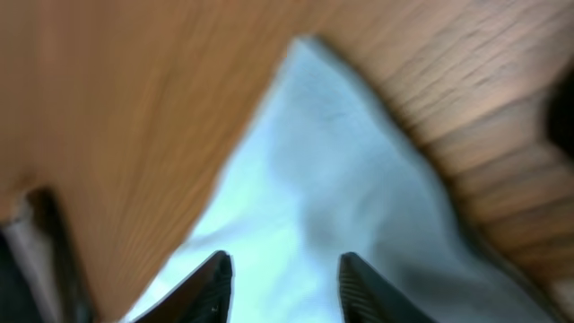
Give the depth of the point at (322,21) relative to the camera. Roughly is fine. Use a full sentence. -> From where the picture was taken, the point at (322,21) is about 110 millimeters away.
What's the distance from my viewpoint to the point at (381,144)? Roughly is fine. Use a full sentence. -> As far as I can tell, the point at (381,144) is 105 millimeters from the camera.
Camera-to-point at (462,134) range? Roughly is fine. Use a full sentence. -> The point at (462,134) lies at roughly 88 millimeters from the camera.
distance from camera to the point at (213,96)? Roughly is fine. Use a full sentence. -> Measured from the camera, the point at (213,96) is 165 millimeters away.
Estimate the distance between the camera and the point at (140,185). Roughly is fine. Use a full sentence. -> From the viewpoint of this photo, the point at (140,185) is 266 millimeters away.
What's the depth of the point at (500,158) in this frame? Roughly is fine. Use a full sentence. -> The estimated depth of the point at (500,158) from the camera is 83 millimeters.
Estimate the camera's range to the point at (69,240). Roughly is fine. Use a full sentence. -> The point at (69,240) is at a depth of 549 millimeters.
